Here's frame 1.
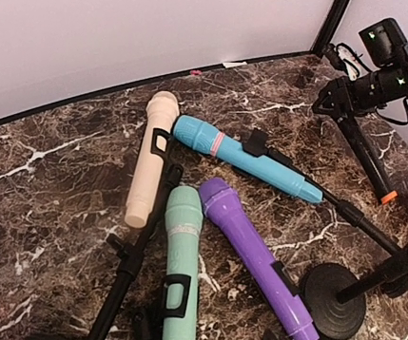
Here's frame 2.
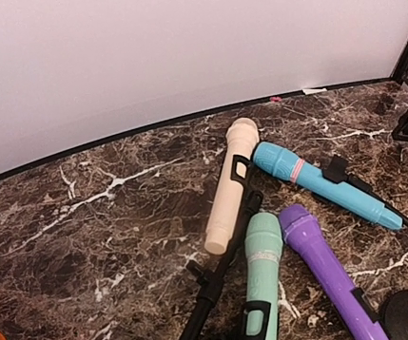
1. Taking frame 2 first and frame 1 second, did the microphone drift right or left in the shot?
Left.
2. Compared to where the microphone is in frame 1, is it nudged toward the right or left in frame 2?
Right.
